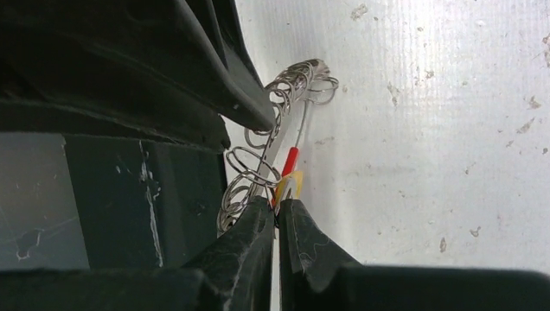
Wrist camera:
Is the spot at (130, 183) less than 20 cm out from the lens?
no

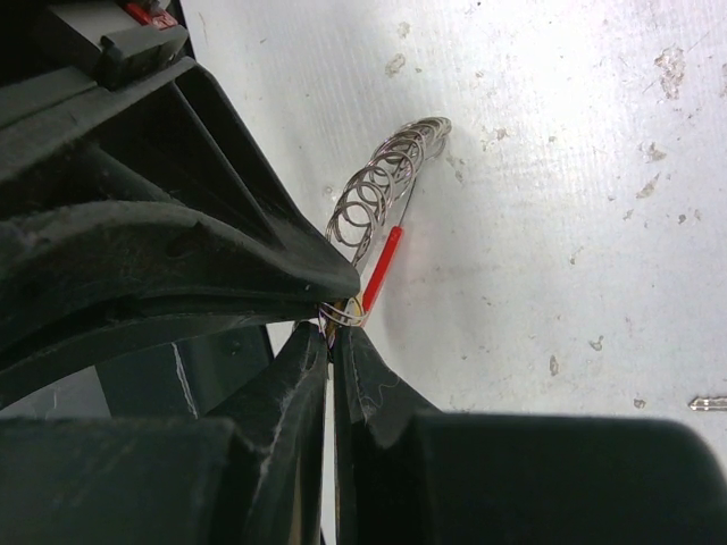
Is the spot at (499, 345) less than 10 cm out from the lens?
no

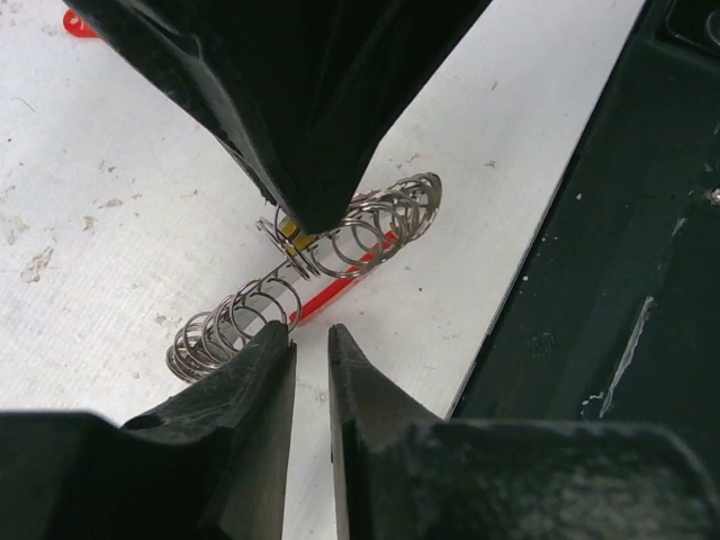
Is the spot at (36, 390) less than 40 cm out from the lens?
yes

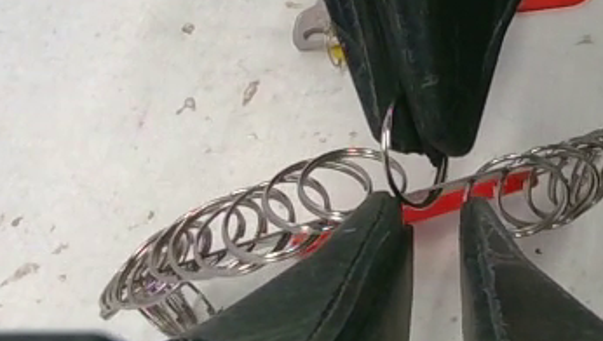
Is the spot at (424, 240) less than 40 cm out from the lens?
yes

